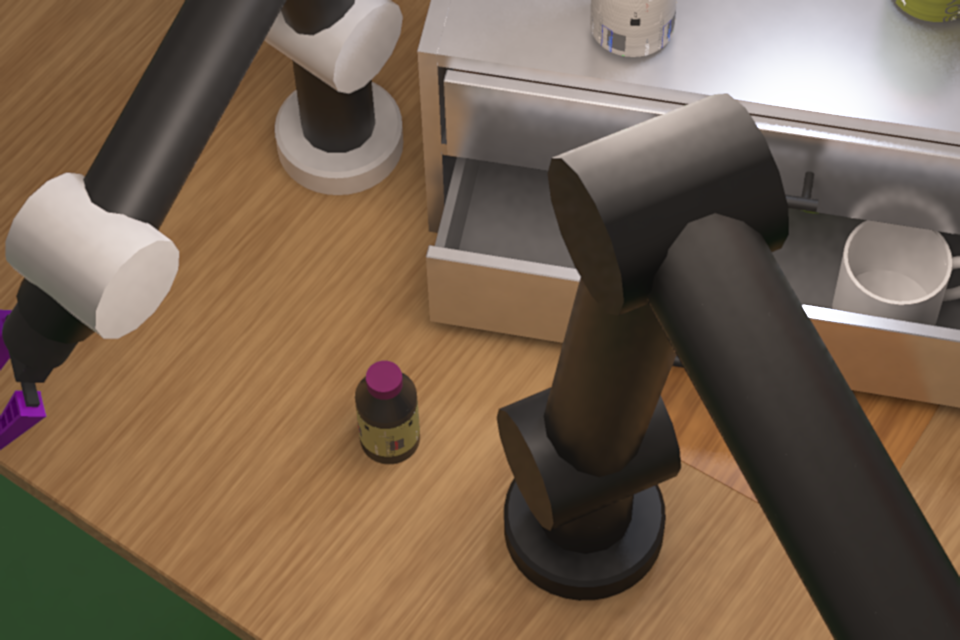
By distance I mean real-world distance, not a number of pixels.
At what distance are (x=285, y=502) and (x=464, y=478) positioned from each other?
0.154 m

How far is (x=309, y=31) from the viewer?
6.474 ft

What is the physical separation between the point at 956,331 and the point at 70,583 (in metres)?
1.426

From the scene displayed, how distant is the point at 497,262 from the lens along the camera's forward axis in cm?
196.2

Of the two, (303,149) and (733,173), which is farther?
(303,149)

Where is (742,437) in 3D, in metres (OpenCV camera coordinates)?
(0.151, 0.067, 1.340)

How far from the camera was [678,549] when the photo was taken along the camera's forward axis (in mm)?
1959

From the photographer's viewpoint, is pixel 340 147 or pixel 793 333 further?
pixel 340 147

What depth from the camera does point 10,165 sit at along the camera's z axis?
217.4 cm

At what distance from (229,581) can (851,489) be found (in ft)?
2.547

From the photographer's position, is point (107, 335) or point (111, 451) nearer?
point (107, 335)

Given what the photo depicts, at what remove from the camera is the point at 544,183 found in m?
2.130

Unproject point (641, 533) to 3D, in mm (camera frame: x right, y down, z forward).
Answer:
(133, 176, 1928)

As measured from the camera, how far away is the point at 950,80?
1.877 meters

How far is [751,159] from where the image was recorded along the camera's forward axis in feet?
4.518

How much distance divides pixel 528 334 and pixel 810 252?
0.267m

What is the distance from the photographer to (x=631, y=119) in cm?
190.1
